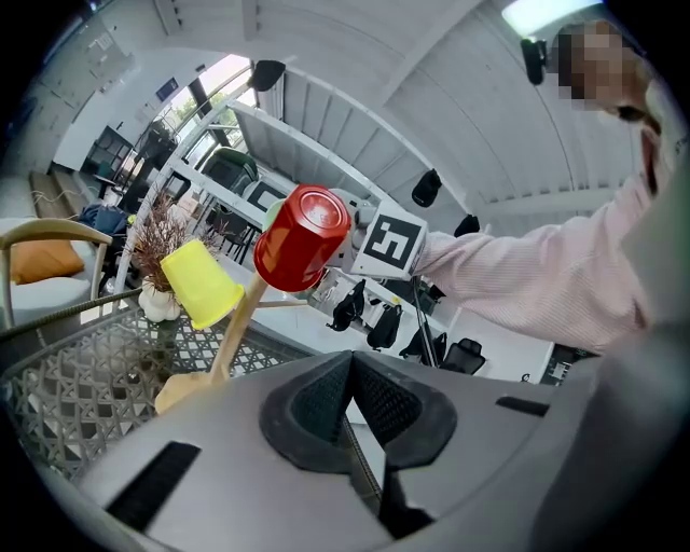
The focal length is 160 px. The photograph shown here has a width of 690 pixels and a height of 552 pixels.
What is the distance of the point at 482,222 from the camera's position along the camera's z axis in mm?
1845

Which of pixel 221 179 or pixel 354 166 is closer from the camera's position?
pixel 221 179

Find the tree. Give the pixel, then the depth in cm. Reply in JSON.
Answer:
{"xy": [239, 322], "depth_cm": 16.4}

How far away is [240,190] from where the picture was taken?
0.735m

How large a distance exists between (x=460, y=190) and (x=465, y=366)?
7.218ft

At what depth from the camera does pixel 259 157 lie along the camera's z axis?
103.2 cm

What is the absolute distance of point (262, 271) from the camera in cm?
13.4

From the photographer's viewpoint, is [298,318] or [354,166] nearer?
[298,318]

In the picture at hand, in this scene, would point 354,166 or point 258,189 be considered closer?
point 258,189

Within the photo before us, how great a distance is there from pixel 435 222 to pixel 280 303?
1.533 metres

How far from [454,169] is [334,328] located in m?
2.195

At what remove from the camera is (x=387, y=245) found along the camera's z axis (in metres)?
0.172

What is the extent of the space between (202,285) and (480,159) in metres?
2.412

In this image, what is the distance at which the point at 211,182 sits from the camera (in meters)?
0.525

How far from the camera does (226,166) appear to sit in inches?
25.89

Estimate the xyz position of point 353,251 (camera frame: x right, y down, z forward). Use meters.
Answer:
(0.005, -0.027, 0.207)

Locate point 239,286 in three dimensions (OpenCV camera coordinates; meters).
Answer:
(-0.124, 0.015, 0.165)

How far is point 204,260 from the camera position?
0.415 ft
